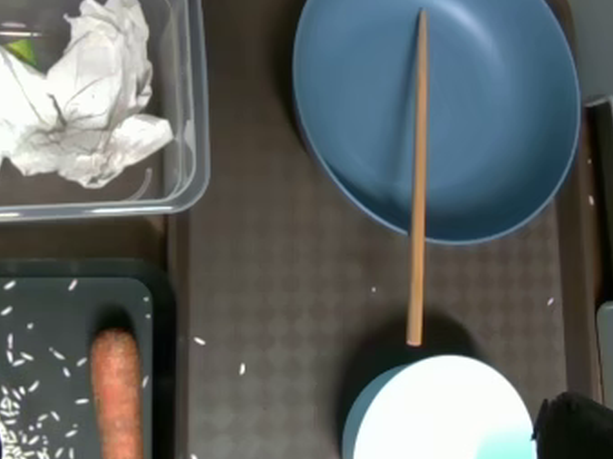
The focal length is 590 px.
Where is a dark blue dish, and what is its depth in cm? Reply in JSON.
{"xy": [503, 75], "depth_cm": 42.6}
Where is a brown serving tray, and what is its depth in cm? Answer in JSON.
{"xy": [289, 269], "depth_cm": 38.2}
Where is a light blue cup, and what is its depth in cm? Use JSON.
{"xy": [437, 427], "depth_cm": 39.1}
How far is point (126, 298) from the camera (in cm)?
35.2
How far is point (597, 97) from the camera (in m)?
0.436
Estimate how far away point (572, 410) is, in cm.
8.6
